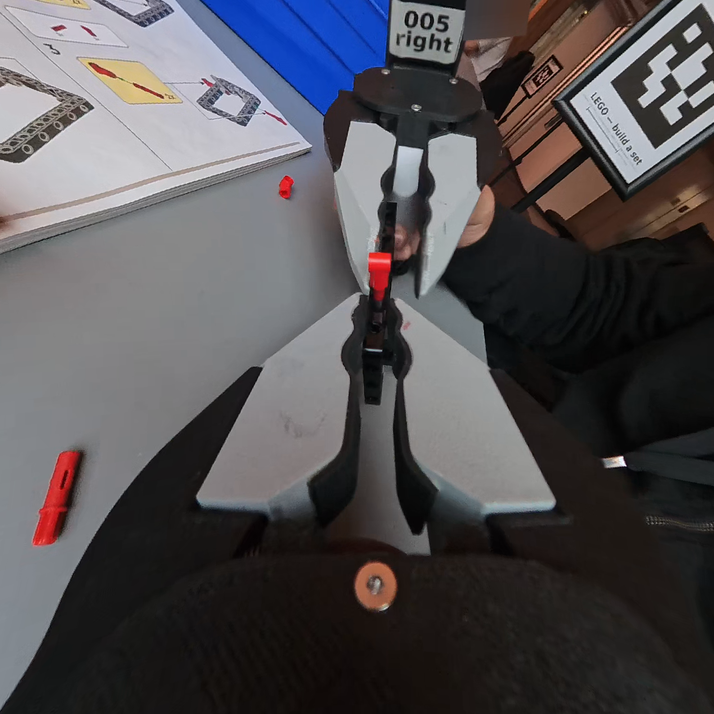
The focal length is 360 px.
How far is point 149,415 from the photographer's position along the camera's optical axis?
0.14 m

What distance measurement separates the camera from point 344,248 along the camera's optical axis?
265 millimetres

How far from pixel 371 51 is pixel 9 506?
386 mm

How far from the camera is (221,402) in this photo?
0.09m

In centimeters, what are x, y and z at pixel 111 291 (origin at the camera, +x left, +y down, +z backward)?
(9.5, -2.7, -14.7)

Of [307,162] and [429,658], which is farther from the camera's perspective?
[307,162]

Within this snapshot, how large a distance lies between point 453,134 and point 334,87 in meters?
0.23

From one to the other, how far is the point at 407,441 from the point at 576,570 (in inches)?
1.35

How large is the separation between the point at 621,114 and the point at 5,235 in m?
0.88

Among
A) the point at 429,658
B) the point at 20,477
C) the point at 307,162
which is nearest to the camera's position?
the point at 429,658

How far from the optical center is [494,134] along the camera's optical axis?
0.18 m

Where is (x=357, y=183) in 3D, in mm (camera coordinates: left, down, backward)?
(-1, -79, -157)

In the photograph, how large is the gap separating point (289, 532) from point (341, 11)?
15.51 inches

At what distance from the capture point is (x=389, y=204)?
0.17m

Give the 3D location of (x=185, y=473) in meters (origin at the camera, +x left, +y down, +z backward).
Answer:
(0.032, 0.022, -0.073)

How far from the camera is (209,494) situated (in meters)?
0.07

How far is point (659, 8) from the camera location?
52.8 cm

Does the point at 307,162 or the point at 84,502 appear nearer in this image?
the point at 84,502

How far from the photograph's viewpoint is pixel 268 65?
33.6cm

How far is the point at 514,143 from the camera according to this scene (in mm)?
4322

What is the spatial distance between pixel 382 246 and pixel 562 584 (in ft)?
0.43

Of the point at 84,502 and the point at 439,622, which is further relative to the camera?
the point at 84,502

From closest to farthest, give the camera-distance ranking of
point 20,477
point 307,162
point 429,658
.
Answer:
point 429,658 → point 20,477 → point 307,162
